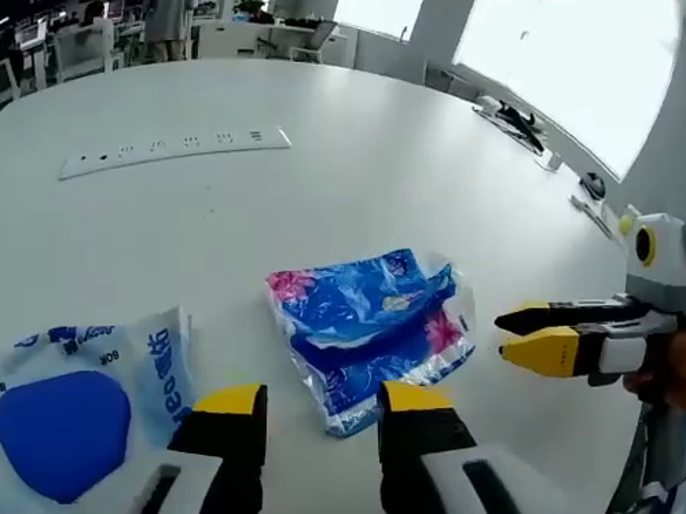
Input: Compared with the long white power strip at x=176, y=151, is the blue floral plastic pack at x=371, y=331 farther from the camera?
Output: no
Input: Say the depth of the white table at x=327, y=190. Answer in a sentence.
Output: It's roughly 0.294 m from the lens.
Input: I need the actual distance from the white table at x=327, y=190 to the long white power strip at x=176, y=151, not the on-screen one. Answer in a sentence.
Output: It comes to 0.180 m.
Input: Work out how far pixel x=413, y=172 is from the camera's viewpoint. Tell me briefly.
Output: Approximately 0.383 m.
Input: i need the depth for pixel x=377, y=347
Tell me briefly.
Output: Roughly 0.171 m from the viewpoint.
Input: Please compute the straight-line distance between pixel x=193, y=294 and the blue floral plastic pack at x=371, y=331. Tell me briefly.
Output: Around 0.118 m, point to point.
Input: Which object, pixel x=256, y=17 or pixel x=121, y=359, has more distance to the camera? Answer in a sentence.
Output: Pixel x=256, y=17 is the farther one.
